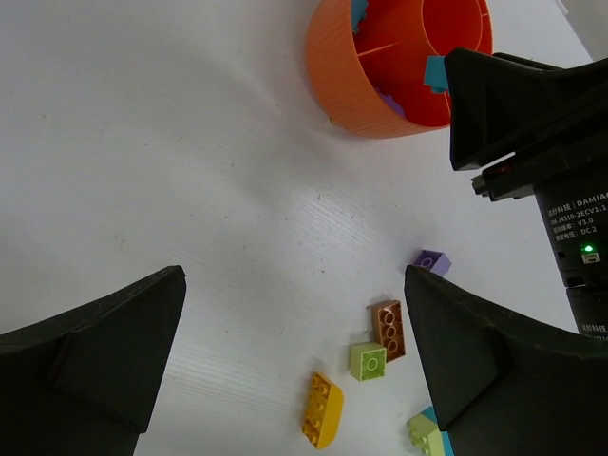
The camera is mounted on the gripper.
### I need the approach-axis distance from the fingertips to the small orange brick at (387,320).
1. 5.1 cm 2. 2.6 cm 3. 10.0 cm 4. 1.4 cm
3

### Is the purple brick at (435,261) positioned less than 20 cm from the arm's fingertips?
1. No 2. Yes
1

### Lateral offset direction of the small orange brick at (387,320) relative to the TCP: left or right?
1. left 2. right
2

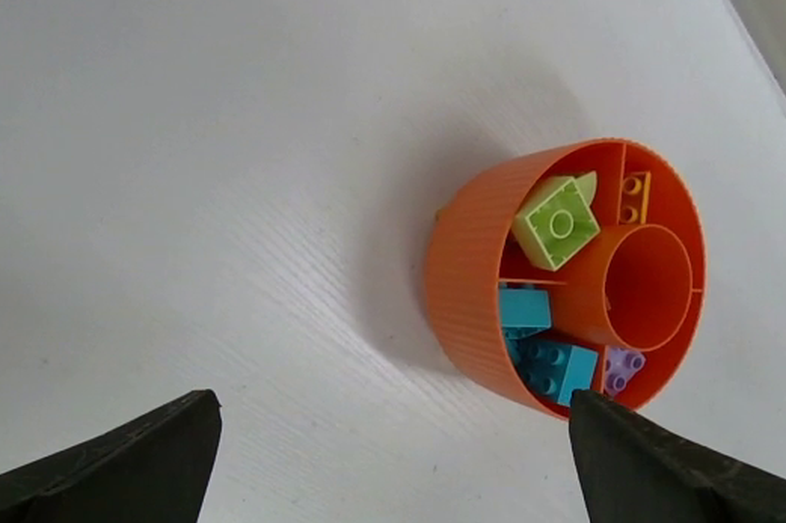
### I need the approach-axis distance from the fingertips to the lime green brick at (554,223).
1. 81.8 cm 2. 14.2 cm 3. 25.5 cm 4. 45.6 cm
2

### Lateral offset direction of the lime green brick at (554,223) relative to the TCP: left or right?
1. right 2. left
1

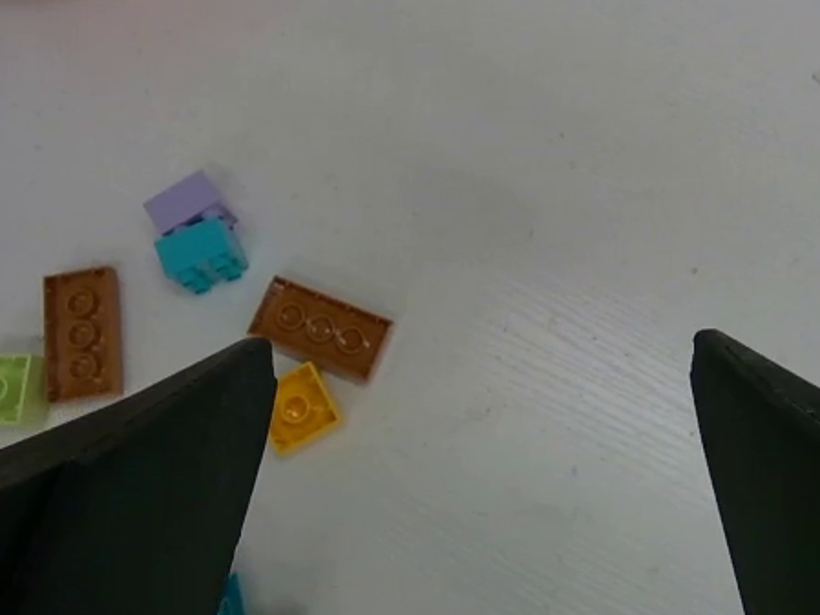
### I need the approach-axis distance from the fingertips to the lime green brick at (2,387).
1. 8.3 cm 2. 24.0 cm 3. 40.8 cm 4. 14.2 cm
1

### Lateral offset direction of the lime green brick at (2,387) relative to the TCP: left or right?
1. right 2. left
2

